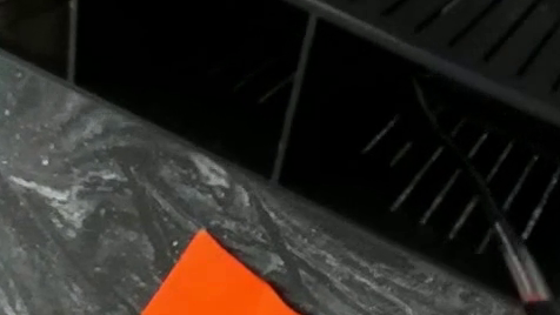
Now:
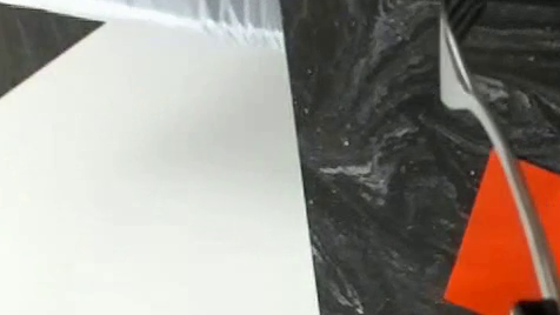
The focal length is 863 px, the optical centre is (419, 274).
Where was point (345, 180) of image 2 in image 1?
[36, 198]
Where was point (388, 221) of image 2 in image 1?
[76, 255]
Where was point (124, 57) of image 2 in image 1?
out of view
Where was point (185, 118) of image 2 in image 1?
out of view
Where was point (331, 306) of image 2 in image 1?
out of view
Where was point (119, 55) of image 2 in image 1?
out of view
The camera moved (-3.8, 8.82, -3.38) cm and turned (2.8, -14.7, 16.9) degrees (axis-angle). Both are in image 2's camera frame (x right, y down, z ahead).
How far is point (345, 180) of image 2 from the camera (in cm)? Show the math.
Match in image 1: (36, 198)
Lens distortion: small
Without the rotation = (36, 198) rotated by (-2.8, 14.7, -16.9) degrees = (277, 319)
Shift in y = 319 - 180 = 139 px
Pixels from centre = 319 - 274 = 45 px
Depth = (focal length * move down - pixels from centre * move ahead) / shift = (863 * 8.82 - 45 * (-3.38)) / 139 = (7611.66 - (-152.1)) / 139 = 7763.76 / 139 = 55.9 cm
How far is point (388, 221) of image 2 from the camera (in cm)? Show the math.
Match in image 1: (76, 255)
Lens distortion: small
Without the rotation = (76, 255) rotated by (-2.8, 14.7, -16.9) degrees = (325, 360)
Shift in y = 360 - 221 = 139 px
Pixels from centre = 360 - 274 = 86 px
Depth = (focal length * move down - pixels from centre * move ahead) / shift = (863 * 8.82 - 86 * (-3.38)) / 139 = (7611.66 - (-290.68)) / 139 = 7902.34 / 139 = 56.9 cm
